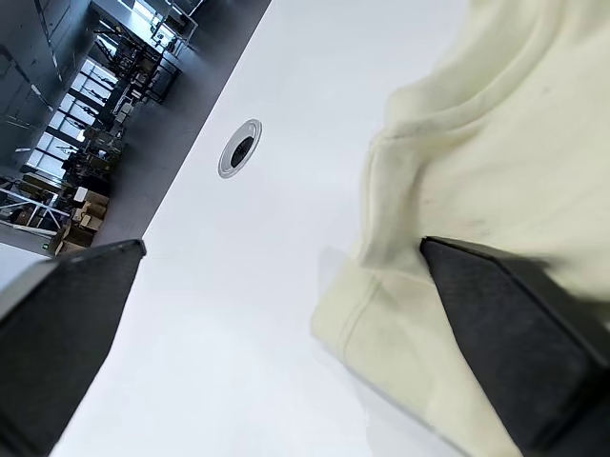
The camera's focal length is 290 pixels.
Say which is nearer to the lens: the cloth near column 496, row 142 or pixel column 544, row 227. Tell me briefly. Pixel column 544, row 227, I think.
I need to know: is pixel column 267, row 316 over 8 centimetres from the camera? Answer yes or no. Yes.
How far from the camera would you say pixel column 426, row 188 is? Tell me briefly. Depth: 11.1 centimetres.
Which is further into the scene, pixel column 466, row 181 or pixel column 426, row 96? Answer in a sentence. Pixel column 426, row 96 is farther.
Guess how far pixel column 437, row 106 is from the lens. Answer in a sentence. Pixel column 437, row 106 sits about 12.1 centimetres away.
